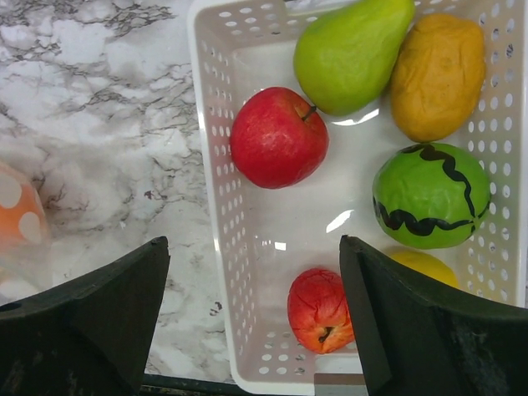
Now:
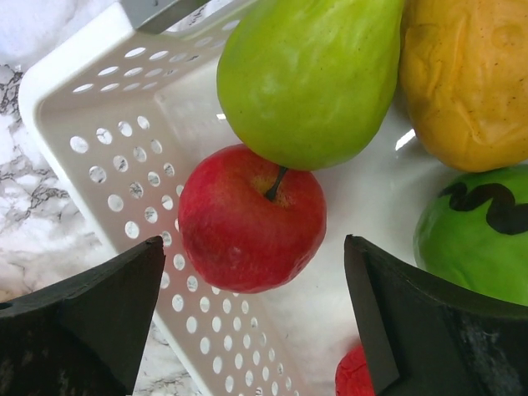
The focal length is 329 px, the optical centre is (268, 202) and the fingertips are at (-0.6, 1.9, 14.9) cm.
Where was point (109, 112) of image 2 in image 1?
[217, 41]
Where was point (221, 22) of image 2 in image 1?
[308, 14]
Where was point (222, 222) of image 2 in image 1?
[277, 115]
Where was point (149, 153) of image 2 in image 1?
[224, 79]
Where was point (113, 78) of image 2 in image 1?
[239, 18]
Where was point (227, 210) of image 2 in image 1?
[282, 110]
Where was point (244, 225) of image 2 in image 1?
[289, 121]
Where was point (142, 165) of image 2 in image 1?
[221, 81]
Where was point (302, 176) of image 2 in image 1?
[320, 121]
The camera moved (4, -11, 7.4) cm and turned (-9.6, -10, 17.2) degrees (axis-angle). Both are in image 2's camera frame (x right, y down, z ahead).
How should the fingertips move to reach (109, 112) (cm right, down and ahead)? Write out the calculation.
Same point in image 1: (217, 41)
Lens distortion: small
Without the rotation = (217, 41) rotated by (9.6, 10, -17.2) degrees = (215, -12)
Shift in y = -12 - 112 = -124 px
Pixels from centre = -12 - 202 = -214 px
Depth = (focal length * move down - pixels from centre * move ahead) / shift = (329 * (-11) - (-214) * 7.4) / (-124) = (-3619 - (-1583.6)) / (-124) = -2035.4 / (-124) = 16.4 cm
Right of the camera = (x - centre x) * depth / focal length = (109 - 268) * 16.4 / 329 = -7.9 cm
Down from the camera = (y - centre y) * depth / focal length = (112 - 202) * 16.4 / 329 = -4.5 cm
From the fingertips = (right, down, depth) - fingertips = (-7.9, -4.5, 16.4) - (-0.6, 1.9, 14.9) = (-7.3, -6.4, 1.5) cm
Between the fingers? no
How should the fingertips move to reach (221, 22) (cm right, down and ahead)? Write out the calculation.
Same point in image 1: (308, 14)
Lens distortion: small
Without the rotation = (308, 14) rotated by (9.6, 10, -17.2) degrees = (300, -86)
Shift in y = -86 - 22 = -108 px
Pixels from centre = -86 - 202 = -288 px
Depth = (focal length * move down - pixels from centre * move ahead) / shift = (329 * (-11) - (-288) * 7.4) / (-108) = (-3619 - (-2131.2)) / (-108) = -1487.8 / (-108) = 13.8 cm
Right of the camera = (x - centre x) * depth / focal length = (221 - 268) * 13.8 / 329 = -2.0 cm
Down from the camera = (y - centre y) * depth / focal length = (22 - 202) * 13.8 / 329 = -7.6 cm
From the fingertips = (right, down, depth) - fingertips = (-2.0, -7.6, 13.8) - (-0.6, 1.9, 14.9) = (-1.4, -9.5, -1.1) cm
Between the fingers? no
